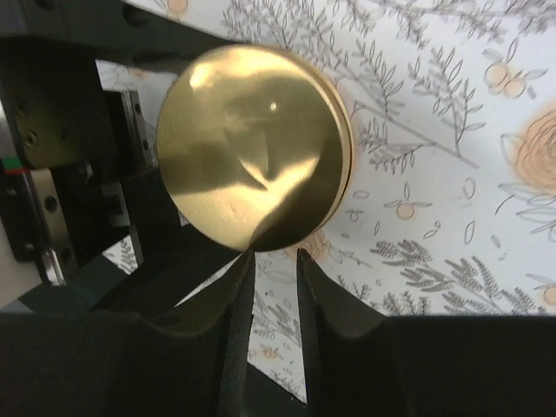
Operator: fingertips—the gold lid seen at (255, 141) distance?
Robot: It's 5.0 centimeters.
